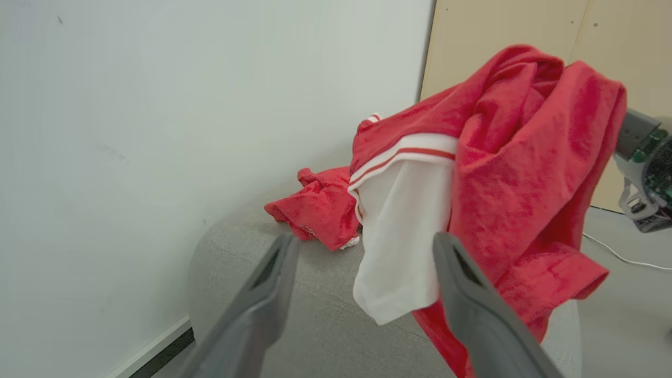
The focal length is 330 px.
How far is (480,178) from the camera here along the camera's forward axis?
6.14 inches

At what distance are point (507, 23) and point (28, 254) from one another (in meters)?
1.552

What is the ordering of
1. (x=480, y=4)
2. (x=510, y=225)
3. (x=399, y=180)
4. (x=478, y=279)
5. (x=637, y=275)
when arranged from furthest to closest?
(x=480, y=4), (x=637, y=275), (x=399, y=180), (x=510, y=225), (x=478, y=279)

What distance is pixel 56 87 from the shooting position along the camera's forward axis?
41.8 centimetres

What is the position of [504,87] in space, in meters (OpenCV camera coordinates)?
(0.092, -0.055, 0.178)

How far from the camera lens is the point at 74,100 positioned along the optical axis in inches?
17.29

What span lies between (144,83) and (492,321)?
57.4 centimetres

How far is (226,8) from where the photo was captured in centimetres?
59.8

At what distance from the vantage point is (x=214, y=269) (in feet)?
1.617

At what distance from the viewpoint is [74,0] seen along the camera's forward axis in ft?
1.358

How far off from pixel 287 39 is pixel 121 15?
1.148 feet

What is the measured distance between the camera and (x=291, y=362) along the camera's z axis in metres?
0.433

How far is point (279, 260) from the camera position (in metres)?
0.093

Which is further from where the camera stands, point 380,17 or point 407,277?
point 380,17

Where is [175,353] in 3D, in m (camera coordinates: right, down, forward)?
(-0.333, 0.342, 0.674)

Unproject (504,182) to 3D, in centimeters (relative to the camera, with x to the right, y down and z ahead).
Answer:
(8.1, -0.3, 15.5)

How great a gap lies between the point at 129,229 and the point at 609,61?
157.3 cm

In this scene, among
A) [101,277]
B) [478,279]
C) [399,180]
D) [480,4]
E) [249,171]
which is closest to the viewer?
[478,279]

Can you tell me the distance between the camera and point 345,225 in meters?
0.423

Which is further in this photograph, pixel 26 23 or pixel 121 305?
pixel 121 305

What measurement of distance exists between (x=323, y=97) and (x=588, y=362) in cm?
94.1

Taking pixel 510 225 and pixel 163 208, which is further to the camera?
pixel 163 208

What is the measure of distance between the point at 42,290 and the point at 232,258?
25.6 cm
